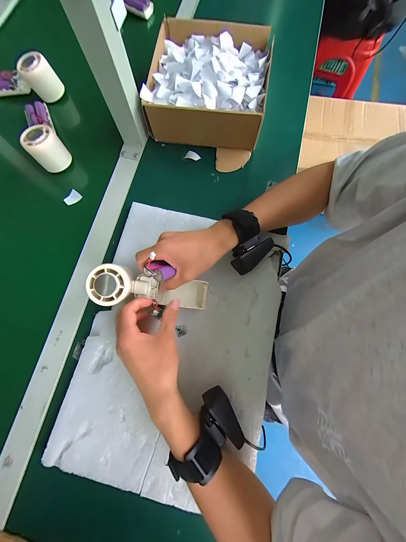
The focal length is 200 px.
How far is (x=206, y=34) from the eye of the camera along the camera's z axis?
0.384 meters

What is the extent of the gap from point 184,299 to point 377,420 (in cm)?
23.7

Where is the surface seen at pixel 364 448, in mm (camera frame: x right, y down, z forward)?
(129, 141, 162)

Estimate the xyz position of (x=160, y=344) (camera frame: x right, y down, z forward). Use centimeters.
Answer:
(-5.2, 8.9, 24.9)

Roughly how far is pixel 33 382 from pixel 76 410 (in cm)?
8.4

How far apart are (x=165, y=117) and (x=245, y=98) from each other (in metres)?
0.142

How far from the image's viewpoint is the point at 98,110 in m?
0.460

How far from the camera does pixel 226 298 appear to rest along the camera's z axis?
31.8 centimetres

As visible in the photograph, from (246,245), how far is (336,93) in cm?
173.3

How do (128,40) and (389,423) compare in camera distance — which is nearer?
(389,423)

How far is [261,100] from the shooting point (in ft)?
1.169

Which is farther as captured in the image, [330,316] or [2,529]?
[2,529]

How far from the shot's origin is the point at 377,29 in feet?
2.836

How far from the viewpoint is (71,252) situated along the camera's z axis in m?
0.467

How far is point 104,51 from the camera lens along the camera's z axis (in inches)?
10.12

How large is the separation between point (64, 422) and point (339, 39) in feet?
5.214

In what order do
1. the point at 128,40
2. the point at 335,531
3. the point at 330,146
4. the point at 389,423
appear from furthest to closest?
the point at 330,146
the point at 128,40
the point at 335,531
the point at 389,423

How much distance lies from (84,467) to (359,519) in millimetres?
316

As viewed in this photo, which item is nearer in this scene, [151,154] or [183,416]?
[183,416]

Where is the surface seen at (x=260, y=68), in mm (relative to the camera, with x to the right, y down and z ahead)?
(105, -371, 371)

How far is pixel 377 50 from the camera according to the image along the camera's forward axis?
956mm

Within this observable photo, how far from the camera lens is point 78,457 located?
0.895ft

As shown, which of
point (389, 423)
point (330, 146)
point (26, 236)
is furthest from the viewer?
point (330, 146)
